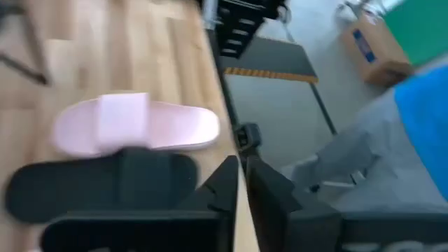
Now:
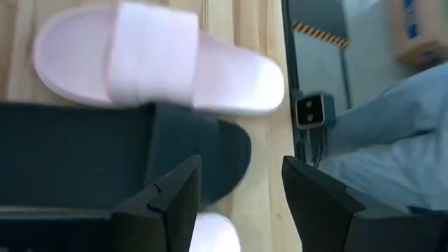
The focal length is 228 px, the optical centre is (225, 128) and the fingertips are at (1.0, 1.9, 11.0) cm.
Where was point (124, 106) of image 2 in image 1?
[105, 155]
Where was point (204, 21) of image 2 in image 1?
[160, 94]
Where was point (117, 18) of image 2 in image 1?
[99, 104]
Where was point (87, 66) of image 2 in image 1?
[83, 134]
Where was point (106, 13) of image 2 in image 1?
[92, 103]
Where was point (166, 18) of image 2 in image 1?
[127, 99]
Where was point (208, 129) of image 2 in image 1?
[161, 160]
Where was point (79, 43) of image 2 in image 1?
[78, 123]
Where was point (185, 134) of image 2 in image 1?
[145, 165]
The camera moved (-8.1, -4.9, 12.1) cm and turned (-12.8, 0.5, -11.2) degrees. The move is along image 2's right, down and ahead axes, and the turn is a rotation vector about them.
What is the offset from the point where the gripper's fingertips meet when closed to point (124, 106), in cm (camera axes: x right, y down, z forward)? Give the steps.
Match in image 1: (105, 155)
Lens distortion: small
With the camera's turn undone = (105, 155) rotated by (12.8, -0.5, 11.2) degrees = (103, 80)
Shift in y = 80 - 106 = -26 px
Pixels from centre = 80 - 128 = -48 px
Depth = (focal length * move down - pixels from centre * move ahead) / shift = (228 * (-4.9) - (-48) * 12.1) / (-26) = (-1117.2 - (-580.8)) / (-26) = -536.4 / (-26) = 20.6 cm
Right of the camera = (x - centre x) * depth / focal length = (124 - 225) * 20.6 / 228 = -9.1 cm
Down from the camera = (y - centre y) * depth / focal length = (106 - 128) * 20.6 / 228 = -2.0 cm
Offset = (right, down, depth) - fingertips = (-9.1, -2.0, 20.6) - (1.0, 1.9, 11.0) = (-10.1, -3.9, 9.6) cm
Would closing now pinch that exact spot? no
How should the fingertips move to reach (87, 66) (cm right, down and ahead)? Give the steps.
Match in image 1: (83, 134)
Lens distortion: small, but there's too little parallax to triangulate reliably
Depth ~ 19.0 cm
Right of the camera = (x - centre x) * depth / focal length = (87 - 225) * 19.0 / 228 = -11.5 cm
Down from the camera = (y - centre y) * depth / focal length = (66 - 128) * 19.0 / 228 = -5.2 cm
Offset = (right, down, depth) - fingertips = (-11.5, -5.2, 19.0) - (1.0, 1.9, 11.0) = (-12.5, -7.1, 8.0) cm
Would closing now pinch that exact spot? no
